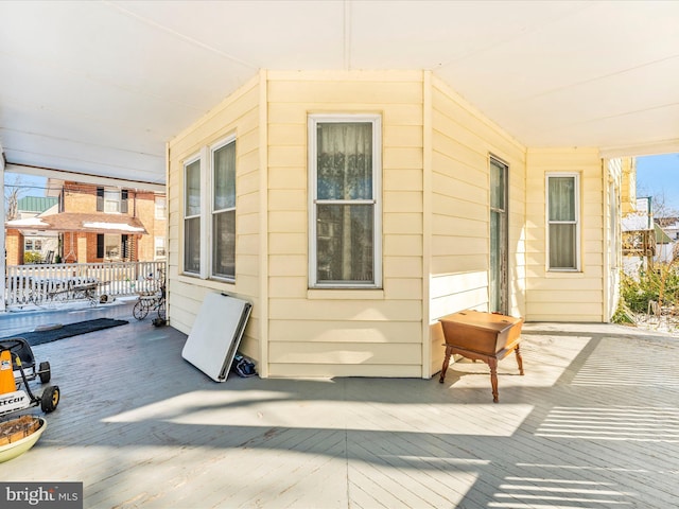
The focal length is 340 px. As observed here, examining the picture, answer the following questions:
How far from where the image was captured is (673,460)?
6.63 feet

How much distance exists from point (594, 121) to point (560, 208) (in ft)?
5.46

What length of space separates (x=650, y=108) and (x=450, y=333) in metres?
3.77

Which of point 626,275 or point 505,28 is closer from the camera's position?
point 505,28

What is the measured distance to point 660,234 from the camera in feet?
37.6

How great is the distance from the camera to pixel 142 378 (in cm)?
326

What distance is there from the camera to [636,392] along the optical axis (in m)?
2.98

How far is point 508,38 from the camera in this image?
265 cm

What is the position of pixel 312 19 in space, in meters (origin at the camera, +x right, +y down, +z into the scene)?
(-0.20, -1.71, 2.45)

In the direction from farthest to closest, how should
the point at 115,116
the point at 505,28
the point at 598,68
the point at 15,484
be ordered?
the point at 115,116
the point at 598,68
the point at 505,28
the point at 15,484

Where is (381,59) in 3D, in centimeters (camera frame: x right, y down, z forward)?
(38, -175, 301)

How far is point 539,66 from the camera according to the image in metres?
3.06

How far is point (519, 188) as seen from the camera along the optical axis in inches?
211

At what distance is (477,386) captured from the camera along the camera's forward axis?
3.08 meters

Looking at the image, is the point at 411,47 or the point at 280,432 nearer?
the point at 280,432

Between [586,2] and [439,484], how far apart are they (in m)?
3.18

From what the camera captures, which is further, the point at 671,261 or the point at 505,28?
the point at 671,261

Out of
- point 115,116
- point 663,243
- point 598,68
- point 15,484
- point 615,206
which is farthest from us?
point 663,243

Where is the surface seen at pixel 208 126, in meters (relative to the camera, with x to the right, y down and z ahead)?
(-1.65, -1.61, 4.24)

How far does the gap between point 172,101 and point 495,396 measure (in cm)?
446

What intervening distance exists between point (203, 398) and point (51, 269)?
7838 mm

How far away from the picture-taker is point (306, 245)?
3.26 metres

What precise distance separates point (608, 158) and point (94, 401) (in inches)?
296
